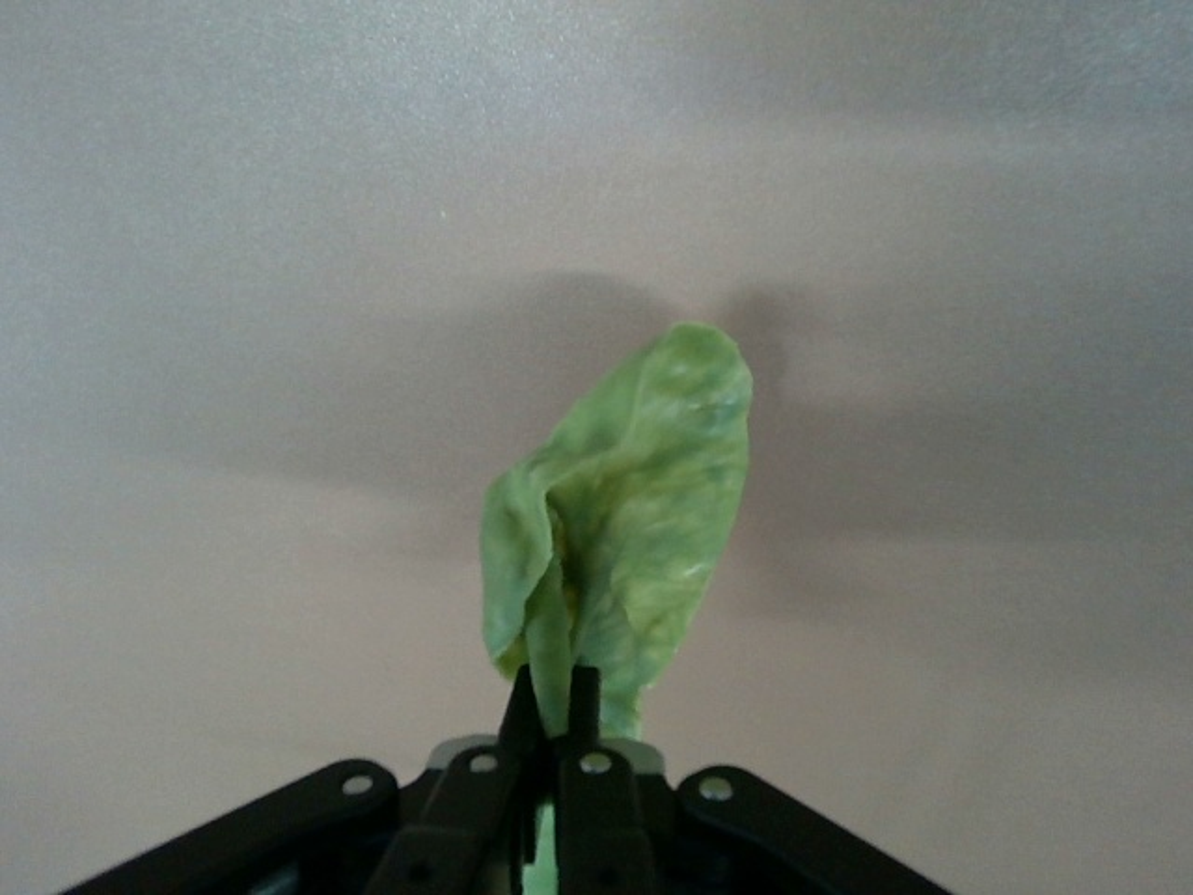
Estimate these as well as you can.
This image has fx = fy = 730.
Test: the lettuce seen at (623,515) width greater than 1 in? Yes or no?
Yes
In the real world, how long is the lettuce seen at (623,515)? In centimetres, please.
8.1
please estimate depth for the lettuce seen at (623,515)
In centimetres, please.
15.2
